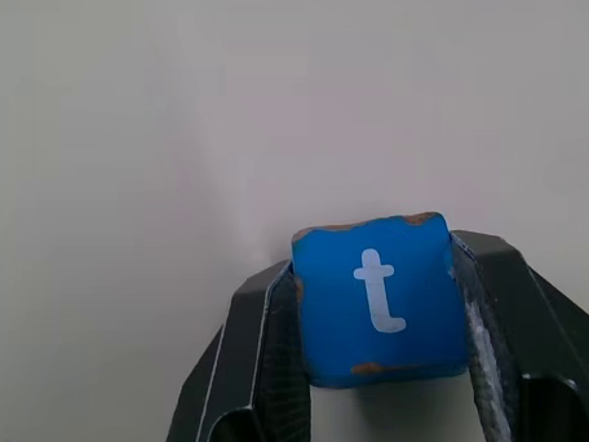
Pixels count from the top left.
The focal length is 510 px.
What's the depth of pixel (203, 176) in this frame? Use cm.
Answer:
about 12.9 cm
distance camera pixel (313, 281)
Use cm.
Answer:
about 10.1 cm
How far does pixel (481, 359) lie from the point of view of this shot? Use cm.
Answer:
about 7.6 cm
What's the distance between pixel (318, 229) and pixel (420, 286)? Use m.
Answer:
about 0.024 m
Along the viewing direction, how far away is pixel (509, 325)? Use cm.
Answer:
about 6.6 cm
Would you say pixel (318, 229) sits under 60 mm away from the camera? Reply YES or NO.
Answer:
NO
